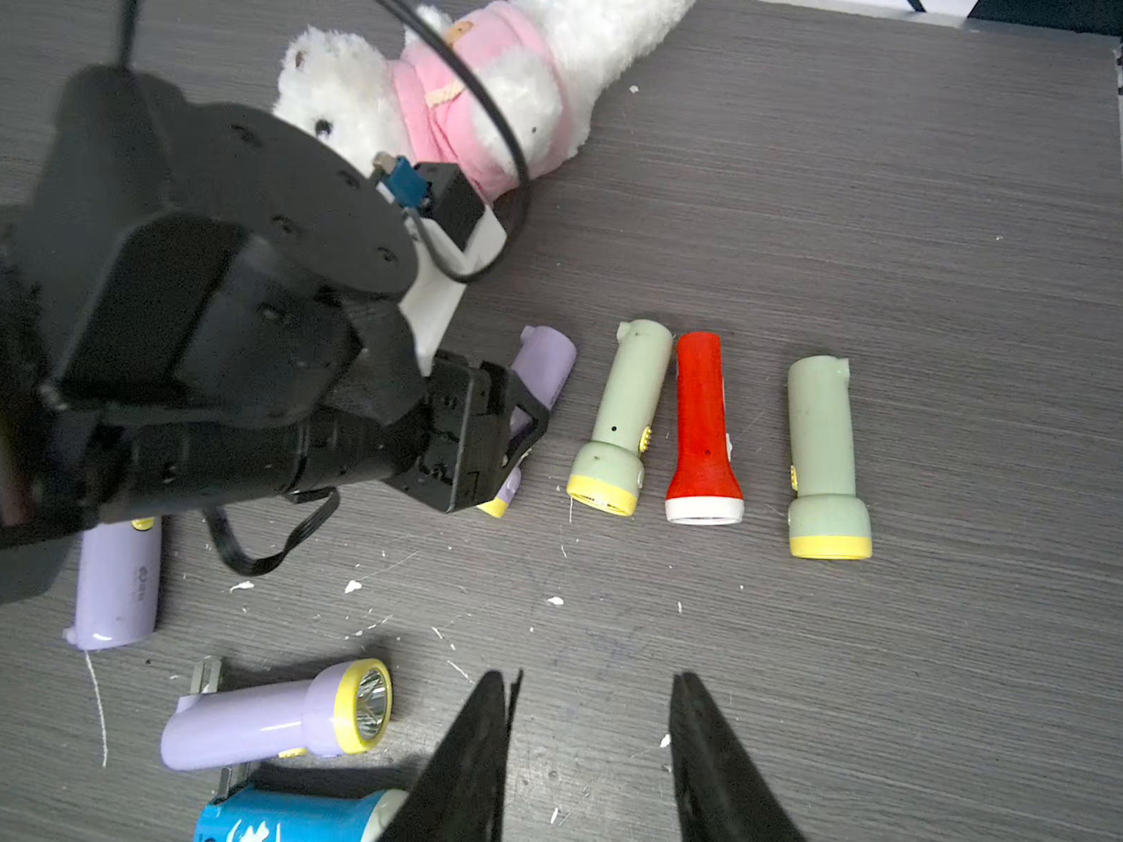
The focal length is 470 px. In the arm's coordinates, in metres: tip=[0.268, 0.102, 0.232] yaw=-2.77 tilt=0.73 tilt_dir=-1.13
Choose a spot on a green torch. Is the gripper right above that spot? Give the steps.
Green torch: pixel (623, 419)
Where the gripper would land: (621, 604)
Offset right in the image ~ 0.002 m
Offset up in the image ~ 0.103 m
Image right, in the arm's axes = (cos(yaw), sin(yaw)) = (cos(-2.77), sin(-2.77)) = (-0.932, -0.363)
Image up, in the arm's axes = (-sin(yaw), cos(yaw)) = (0.363, -0.932)
Move = offset right * image right + offset up * image up = 0.002 * (-0.932, -0.363) + 0.103 * (0.363, -0.932) = (0.036, -0.097) m
Goal = tip + move = (0.268, 0.102) + (0.036, -0.097) = (0.304, 0.005) m
Distance to move = sqrt(0.036**2 + (-0.097)**2) = 0.103 m
Lined up (within 0.02 m)? 0.103 >= 0.02, so no
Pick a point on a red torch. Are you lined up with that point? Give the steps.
Red torch: pixel (701, 429)
Where the gripper would land: (621, 604)
Offset right in the image ~ 0.050 m
Offset up in the image ~ 0.098 m
Image right, in the arm's axes = (cos(yaw), sin(yaw)) = (cos(-2.77), sin(-2.77)) = (-0.932, -0.363)
Image up, in the arm's axes = (-sin(yaw), cos(yaw)) = (0.363, -0.932)
Move = offset right * image right + offset up * image up = 0.050 * (-0.932, -0.363) + 0.098 * (0.363, -0.932) = (-0.011, -0.109) m
Goal = tip + move = (0.268, 0.102) + (-0.011, -0.109) = (0.257, -0.007) m
Distance to move = sqrt((-0.011)**2 + (-0.109)**2) = 0.110 m
Lined up (within 0.02 m)? 0.110 >= 0.02, so no
